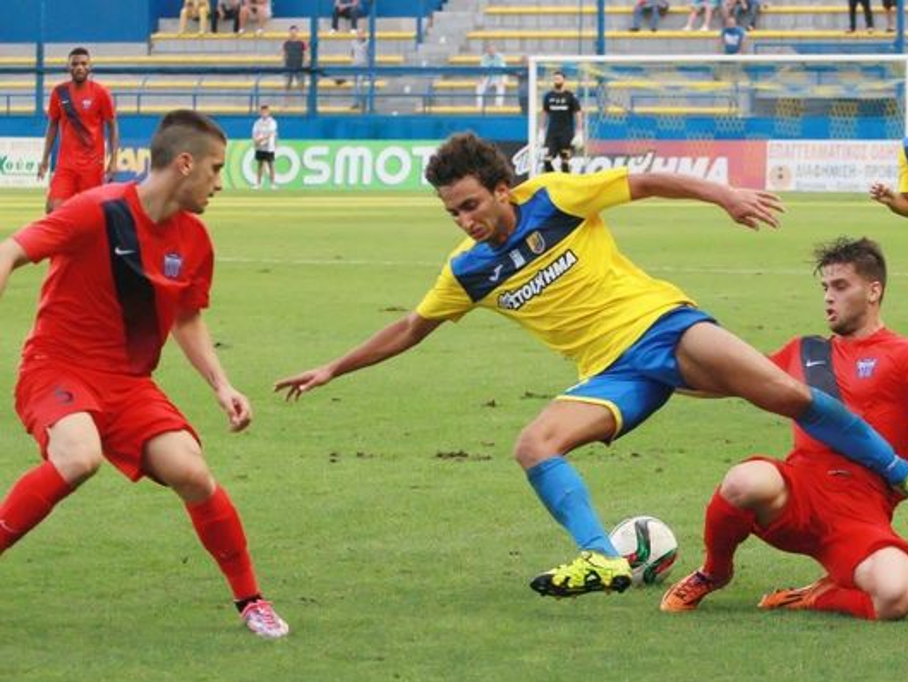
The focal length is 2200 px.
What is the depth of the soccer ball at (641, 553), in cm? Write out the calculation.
Edges: (628, 518), (662, 581)
Actual size ≈ 26.4 cm
Apparent size = sqrt((662 - 628)^2 + (581 - 518)^2) = 72 px
Depth = focal length * actual size / apparent size = 2200 * 26.4 / 72 = 806.7 cm
